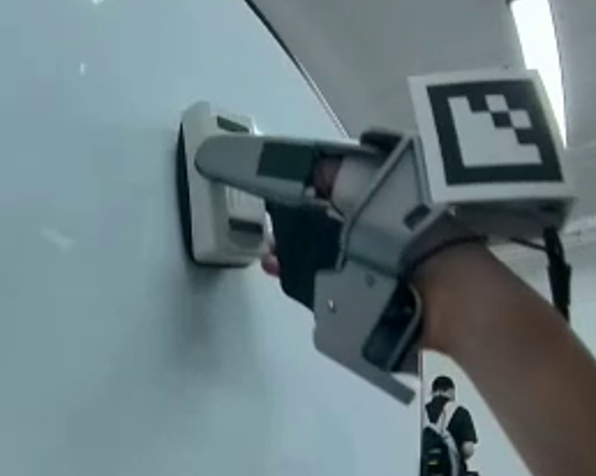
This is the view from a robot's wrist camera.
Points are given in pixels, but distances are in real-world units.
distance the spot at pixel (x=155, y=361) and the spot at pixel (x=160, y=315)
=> ~29 millimetres
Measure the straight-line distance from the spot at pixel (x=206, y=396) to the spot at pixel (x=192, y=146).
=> Looks like 167 millimetres.
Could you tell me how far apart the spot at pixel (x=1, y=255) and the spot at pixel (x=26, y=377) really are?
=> Roughly 58 millimetres.
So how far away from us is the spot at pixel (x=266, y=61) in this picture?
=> Its depth is about 463 millimetres.
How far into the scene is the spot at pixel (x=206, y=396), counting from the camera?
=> About 210 millimetres from the camera.
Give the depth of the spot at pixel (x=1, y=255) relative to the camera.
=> 115 millimetres from the camera.
